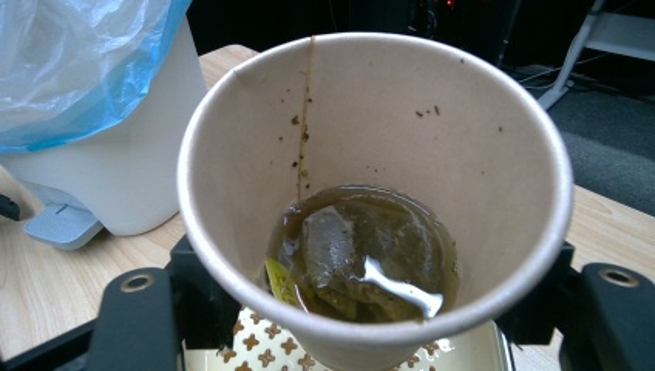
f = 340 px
How much further from the lens than the surface at (552, 289) is the surface at (593, 116)?
roughly 148.0 cm
How much further from the lens than the surface at (40, 337) is the surface at (558, 59)?
roughly 152.2 cm
How much further from the lens than the surface at (50, 130) is the surface at (442, 36)?
roughly 165.4 cm
How much distance separates the camera from the surface at (176, 42)?
roughly 28.5 cm
Could you tell me how far apart the surface at (552, 289) and the surface at (442, 36) really are?
roughly 210.8 cm
How distant is the surface at (50, 130) from the surface at (176, 42)?
roughly 11.8 cm
